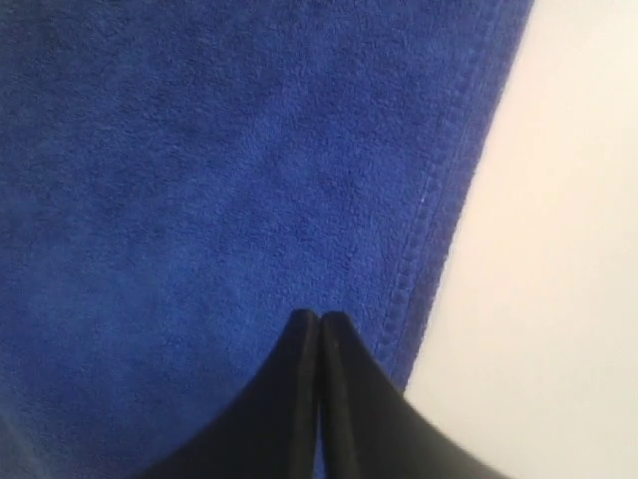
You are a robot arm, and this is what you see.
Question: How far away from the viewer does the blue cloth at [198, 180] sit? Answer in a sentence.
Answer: From the lens, the blue cloth at [198, 180] is about 17.9 centimeters away.

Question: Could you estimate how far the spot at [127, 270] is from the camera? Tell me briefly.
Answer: The camera depth at the spot at [127, 270] is 17.9 centimeters.

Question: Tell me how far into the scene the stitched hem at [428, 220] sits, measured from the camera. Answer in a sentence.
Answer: The camera's distance to the stitched hem at [428, 220] comes out to 16.4 centimeters.

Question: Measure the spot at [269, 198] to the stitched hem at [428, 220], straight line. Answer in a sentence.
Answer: As the crow flies, the spot at [269, 198] to the stitched hem at [428, 220] is 5.5 centimeters.

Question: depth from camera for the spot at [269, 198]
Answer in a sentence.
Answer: The range from the camera to the spot at [269, 198] is 17.3 centimeters.

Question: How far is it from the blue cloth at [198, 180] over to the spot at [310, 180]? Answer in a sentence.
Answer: Going straight from the blue cloth at [198, 180] to the spot at [310, 180] covers 4.2 centimeters.

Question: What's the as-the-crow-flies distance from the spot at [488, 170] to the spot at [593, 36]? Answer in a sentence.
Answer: distance from the spot at [488, 170] to the spot at [593, 36] is roughly 5.3 centimeters

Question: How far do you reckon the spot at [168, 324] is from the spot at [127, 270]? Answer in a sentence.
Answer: distance from the spot at [168, 324] to the spot at [127, 270] is roughly 2.5 centimeters

